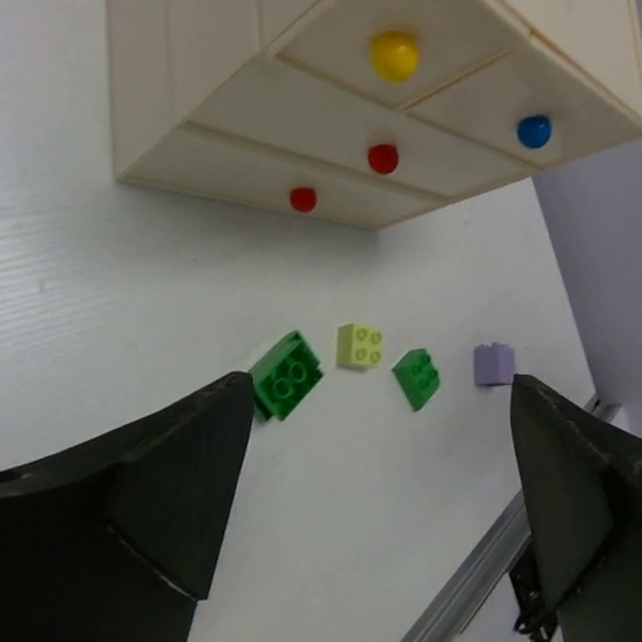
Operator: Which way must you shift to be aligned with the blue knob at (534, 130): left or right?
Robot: right
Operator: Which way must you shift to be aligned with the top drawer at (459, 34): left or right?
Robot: right
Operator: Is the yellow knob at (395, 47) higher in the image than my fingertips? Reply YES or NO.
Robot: YES
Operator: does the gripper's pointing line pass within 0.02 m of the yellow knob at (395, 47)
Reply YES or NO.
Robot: NO
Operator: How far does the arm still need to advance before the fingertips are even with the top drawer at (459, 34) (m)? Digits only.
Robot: 0.134
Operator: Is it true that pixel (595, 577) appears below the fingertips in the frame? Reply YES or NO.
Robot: YES
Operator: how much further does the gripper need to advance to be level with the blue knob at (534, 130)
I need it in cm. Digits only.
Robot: 18.2
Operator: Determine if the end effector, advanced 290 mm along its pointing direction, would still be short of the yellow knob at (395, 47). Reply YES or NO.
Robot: NO
